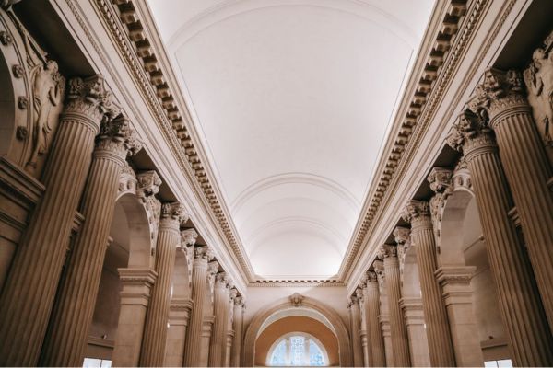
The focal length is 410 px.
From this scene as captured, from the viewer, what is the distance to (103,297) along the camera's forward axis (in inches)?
616

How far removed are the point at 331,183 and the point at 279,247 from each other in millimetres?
8548

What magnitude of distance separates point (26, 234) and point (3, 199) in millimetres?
555

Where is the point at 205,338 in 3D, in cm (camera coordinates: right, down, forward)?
(-276, 598, 1605)

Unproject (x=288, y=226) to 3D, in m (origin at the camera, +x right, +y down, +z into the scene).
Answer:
(0.75, 2.58, 24.97)

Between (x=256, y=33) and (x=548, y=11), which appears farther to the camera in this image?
(x=256, y=33)

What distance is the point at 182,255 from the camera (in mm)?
12406

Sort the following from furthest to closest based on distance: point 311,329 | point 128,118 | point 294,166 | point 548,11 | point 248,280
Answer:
point 311,329, point 248,280, point 294,166, point 128,118, point 548,11

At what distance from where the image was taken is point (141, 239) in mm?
9828

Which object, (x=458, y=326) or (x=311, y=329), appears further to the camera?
(x=311, y=329)

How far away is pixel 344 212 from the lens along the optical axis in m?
20.2

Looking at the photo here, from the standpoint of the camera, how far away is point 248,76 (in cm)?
1239

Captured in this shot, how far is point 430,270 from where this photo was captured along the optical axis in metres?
9.80

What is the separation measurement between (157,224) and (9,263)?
5.24 m

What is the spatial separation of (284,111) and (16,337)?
11.0 meters

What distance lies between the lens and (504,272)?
6.14 metres

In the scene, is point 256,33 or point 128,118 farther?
point 256,33

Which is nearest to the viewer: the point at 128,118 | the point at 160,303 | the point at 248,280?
the point at 128,118

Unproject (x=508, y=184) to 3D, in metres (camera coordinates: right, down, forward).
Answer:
(3.74, 0.01, 6.69)

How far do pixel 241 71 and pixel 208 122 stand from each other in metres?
2.02

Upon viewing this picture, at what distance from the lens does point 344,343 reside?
76.0ft

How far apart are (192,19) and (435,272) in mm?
8298

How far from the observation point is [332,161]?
17031 millimetres
